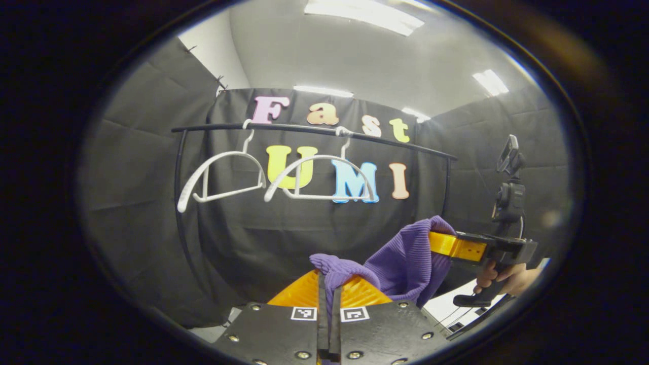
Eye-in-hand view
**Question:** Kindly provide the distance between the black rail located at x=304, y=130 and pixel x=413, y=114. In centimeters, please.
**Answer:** ~130.0 centimeters

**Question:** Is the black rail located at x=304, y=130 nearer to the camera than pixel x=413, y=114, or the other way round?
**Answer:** the black rail located at x=304, y=130

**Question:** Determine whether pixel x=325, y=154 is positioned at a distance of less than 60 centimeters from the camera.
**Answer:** no

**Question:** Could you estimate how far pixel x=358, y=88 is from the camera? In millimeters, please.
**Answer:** ~2304 millimeters

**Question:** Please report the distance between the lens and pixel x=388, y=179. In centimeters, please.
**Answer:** ~107.8 centimeters

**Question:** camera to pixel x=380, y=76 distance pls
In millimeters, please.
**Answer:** ~1851 millimeters

